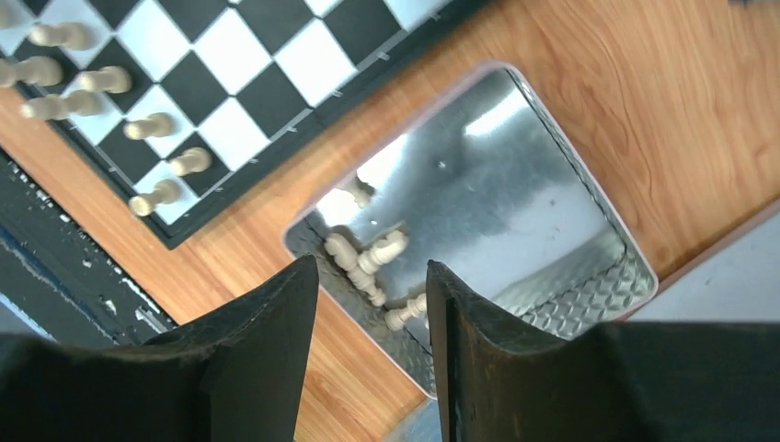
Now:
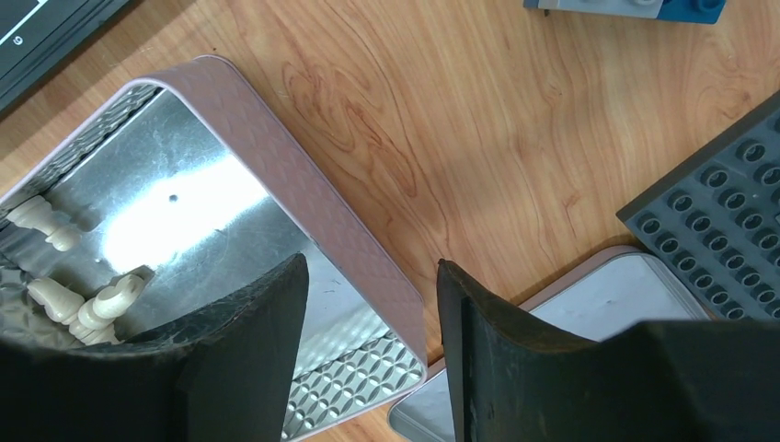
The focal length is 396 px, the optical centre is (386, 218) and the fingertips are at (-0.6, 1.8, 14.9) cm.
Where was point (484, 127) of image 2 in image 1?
[688, 94]
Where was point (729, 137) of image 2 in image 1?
out of view
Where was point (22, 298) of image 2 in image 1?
[320, 250]
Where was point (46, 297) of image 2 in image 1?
[341, 248]
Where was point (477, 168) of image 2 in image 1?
[680, 127]
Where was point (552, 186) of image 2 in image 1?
[744, 139]
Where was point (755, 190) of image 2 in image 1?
out of view
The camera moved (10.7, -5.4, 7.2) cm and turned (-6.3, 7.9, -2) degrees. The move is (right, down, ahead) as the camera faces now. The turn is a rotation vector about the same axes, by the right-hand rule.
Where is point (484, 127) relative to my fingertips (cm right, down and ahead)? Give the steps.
Match in image 1: (688, 94)
Lens distortion: small
Corrected for the turn = (688, 94) rotated by (6.3, -7.9, 2) degrees = (623, 67)
Parallax in x = 623 - 484 = 139 px
Pixels from centre = 623 - 386 = 237 px
Depth = (focal length · move right - pixels from centre · move ahead) / parallax = (396 · 10.7 - 237 · 7.2) / 139 = (4237.2 - 1706.4) / 139 = 2530.8 / 139 = 18.2 cm
Right of the camera = (x - centre x) · depth / focal length = (484 - 386) · 18.2 / 396 = 4.5 cm
Down from the camera = (y - centre y) · depth / focal length = (127 - 218) · 18.2 / 396 = -4.2 cm
Offset = (right, down, depth) - fingertips = (4.5, -4.2, 18.2) - (-0.6, 1.8, 14.9) = (5.1, -6.0, 3.3) cm
Between the fingers? no
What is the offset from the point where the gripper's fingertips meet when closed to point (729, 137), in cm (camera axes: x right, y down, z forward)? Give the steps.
Match in image 1: out of view, so can't triangulate
Depth by eye ≈ 17.1 cm
Right of the camera ≈ 15.0 cm
Down from the camera ≈ -3.5 cm
Offset = (right, down, depth) - fingertips = (15.0, -3.5, 17.1) - (-0.6, 1.8, 14.9) = (15.6, -5.3, 2.2) cm
Between the fingers? no
